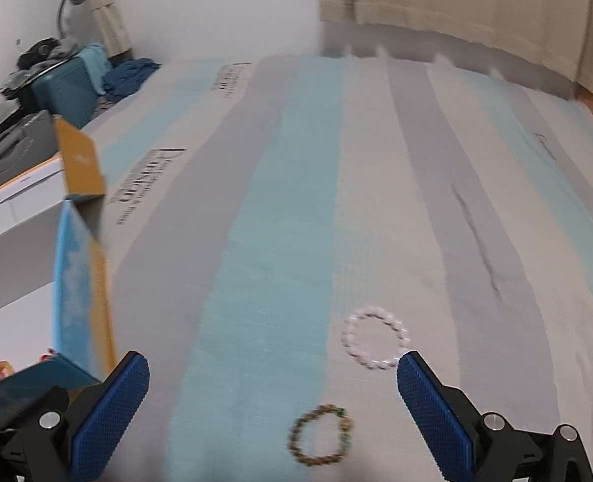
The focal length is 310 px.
| viewer distance to the striped bedsheet seen at (268,225) | 44 cm |
| pixel (159,106) observed depth | 85 cm |
| camera-to-pixel (295,371) distance | 29 cm |
